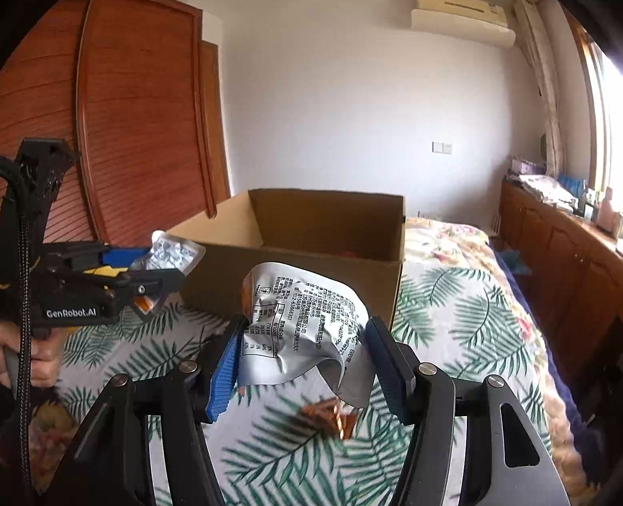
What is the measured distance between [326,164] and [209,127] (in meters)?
1.082

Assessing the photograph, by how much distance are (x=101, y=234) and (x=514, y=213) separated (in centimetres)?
242.3

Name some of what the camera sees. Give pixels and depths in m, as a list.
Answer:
- crumpled foil packet (302, 322): 0.095 m

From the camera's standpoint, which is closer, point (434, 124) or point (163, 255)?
point (163, 255)

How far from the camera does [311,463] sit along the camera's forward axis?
0.492ft

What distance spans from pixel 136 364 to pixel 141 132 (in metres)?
0.963

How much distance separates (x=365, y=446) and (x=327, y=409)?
5.2 centimetres

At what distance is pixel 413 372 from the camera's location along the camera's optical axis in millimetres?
72

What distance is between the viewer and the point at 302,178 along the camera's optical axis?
2.097 m

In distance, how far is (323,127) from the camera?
1834mm

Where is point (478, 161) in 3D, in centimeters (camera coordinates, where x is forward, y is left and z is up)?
(157.2, -135.1, 74.3)

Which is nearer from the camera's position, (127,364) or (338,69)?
(127,364)

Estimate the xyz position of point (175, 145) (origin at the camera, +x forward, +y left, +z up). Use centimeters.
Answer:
(97.1, 64.3, 51.2)

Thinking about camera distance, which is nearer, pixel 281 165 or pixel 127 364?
pixel 127 364

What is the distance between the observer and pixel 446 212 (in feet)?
6.108

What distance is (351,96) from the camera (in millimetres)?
1656

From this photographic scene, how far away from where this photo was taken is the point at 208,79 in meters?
1.650

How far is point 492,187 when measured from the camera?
1.619 meters
